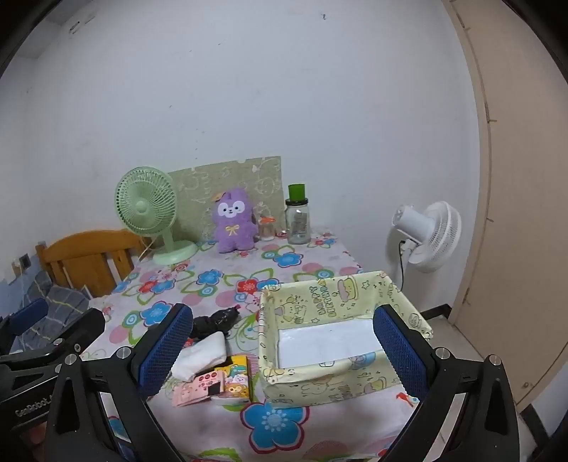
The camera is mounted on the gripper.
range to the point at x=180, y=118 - 0.641 meters
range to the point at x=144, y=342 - 0.070 meters
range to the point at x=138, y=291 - 0.501 meters
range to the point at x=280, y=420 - 0.205 meters
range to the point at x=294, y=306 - 0.329 meters
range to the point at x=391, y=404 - 0.196 meters
